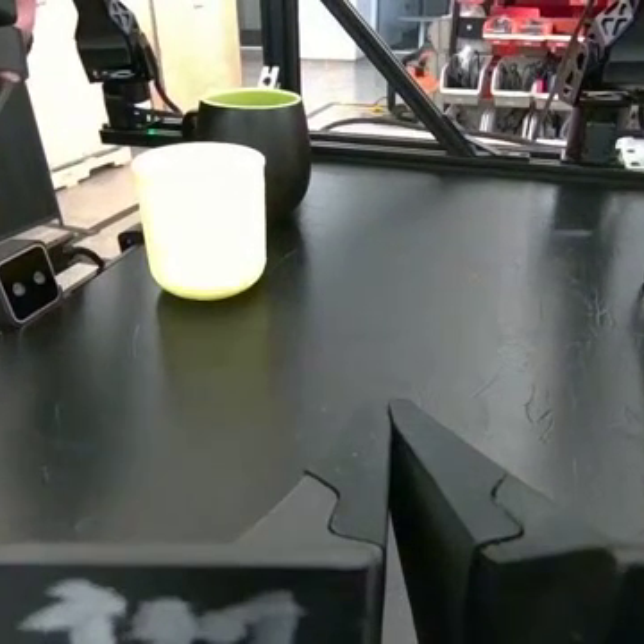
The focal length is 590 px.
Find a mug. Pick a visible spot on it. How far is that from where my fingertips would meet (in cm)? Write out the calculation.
Where the fingertips would meet: pixel (386, 424), depth ≈ 10.9 cm
Mug: pixel (251, 117), depth ≈ 44.5 cm
Forward = object depth - fingertip depth = 44.5 - 10.9 = 33.6 cm
Right of the fingertips ≈ -7.0 cm
Down from the fingertips ≈ -17.7 cm
Total distance = sqrt(forward^2 + right^2 + down^2) = sqrt(33.6^2 + (-7.0)^2 + (-17.7)^2) = 38.6 cm
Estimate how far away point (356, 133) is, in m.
0.73
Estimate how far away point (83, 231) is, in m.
2.63
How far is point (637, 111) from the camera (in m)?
0.58
